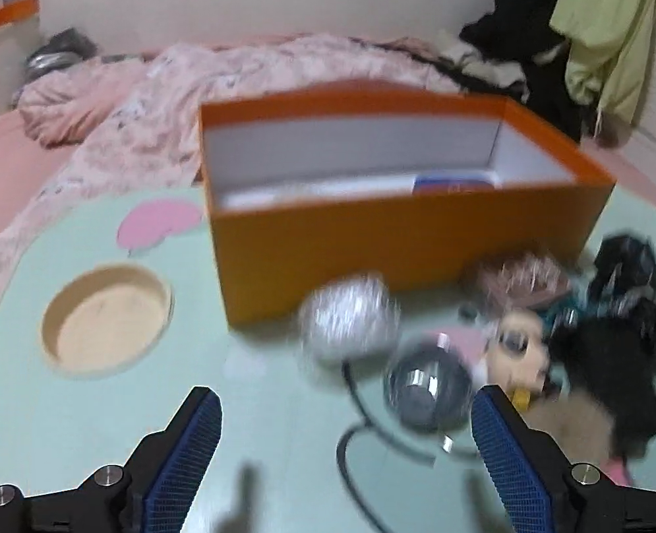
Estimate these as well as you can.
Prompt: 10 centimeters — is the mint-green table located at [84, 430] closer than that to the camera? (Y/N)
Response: N.

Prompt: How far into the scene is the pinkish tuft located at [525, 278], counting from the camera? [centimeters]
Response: About 19.7 centimeters.

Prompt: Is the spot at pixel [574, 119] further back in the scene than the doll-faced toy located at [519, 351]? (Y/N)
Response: Y.

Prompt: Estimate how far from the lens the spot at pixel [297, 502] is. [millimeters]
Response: About 129 millimeters.

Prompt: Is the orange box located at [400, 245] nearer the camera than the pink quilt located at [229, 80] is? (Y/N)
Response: Y.

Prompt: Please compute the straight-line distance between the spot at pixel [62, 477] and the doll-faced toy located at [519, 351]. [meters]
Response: About 0.194 meters.

